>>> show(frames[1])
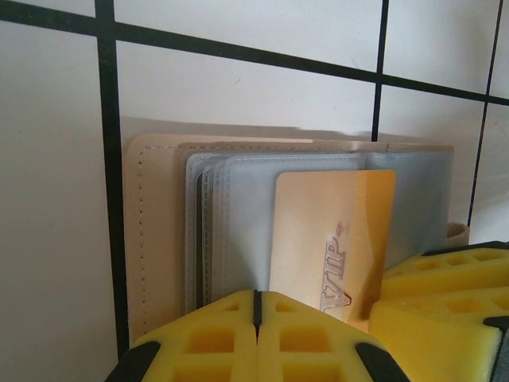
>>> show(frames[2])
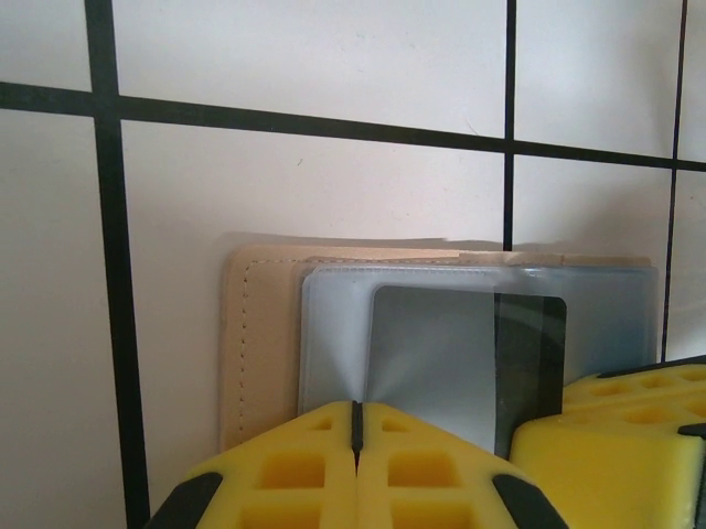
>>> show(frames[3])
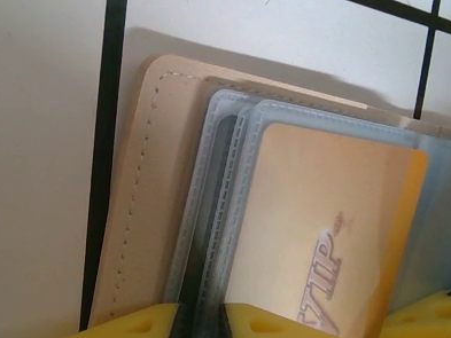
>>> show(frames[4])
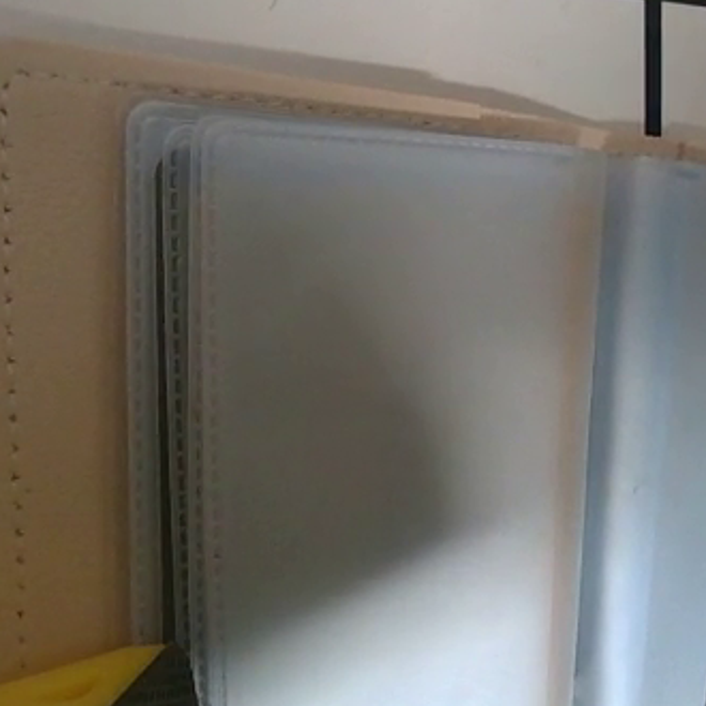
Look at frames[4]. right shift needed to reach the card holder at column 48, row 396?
Nope.

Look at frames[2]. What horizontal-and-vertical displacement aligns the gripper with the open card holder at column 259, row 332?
Slide 2.0 cm left and 2.2 cm up.

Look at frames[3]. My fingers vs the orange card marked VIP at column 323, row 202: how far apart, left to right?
2.7 cm right, more or less.

